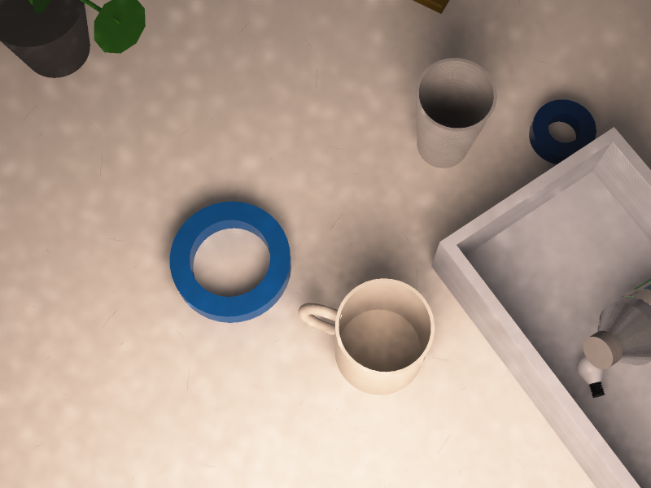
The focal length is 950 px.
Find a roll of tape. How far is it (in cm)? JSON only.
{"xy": [568, 116], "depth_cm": 95.5}
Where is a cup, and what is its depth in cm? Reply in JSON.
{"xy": [452, 106], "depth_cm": 93.5}
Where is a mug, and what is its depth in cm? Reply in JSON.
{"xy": [377, 334], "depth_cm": 89.6}
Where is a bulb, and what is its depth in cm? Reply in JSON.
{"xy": [591, 376], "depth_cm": 86.4}
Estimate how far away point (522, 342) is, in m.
0.821
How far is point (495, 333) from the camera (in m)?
0.858
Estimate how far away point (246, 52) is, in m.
0.996
